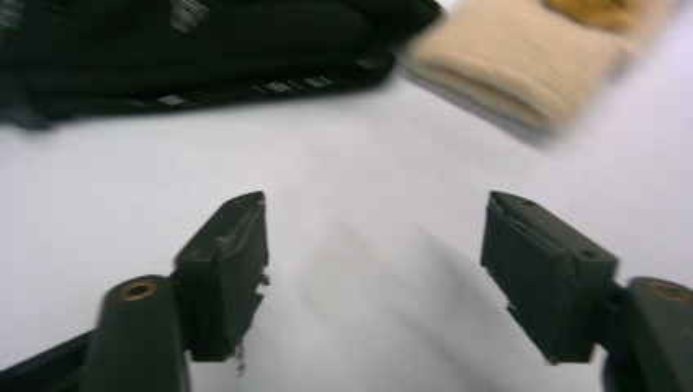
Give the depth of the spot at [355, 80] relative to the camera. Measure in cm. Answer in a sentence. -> I'd say 16 centimeters.
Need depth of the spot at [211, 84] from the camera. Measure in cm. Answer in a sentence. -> I'd estimate 15 centimeters.
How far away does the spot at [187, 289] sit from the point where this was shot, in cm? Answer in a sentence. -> The camera is 6 centimeters from the spot at [187, 289].
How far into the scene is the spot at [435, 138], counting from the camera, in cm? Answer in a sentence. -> It's 15 centimeters away.
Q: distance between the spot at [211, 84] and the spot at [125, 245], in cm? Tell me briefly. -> Around 7 centimeters, point to point.
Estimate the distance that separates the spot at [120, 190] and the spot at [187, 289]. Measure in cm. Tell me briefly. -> Roughly 10 centimeters.
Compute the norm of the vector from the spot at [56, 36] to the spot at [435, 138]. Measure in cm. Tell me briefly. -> Roughly 16 centimeters in a straight line.
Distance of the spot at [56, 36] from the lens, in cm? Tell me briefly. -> About 14 centimeters from the camera.
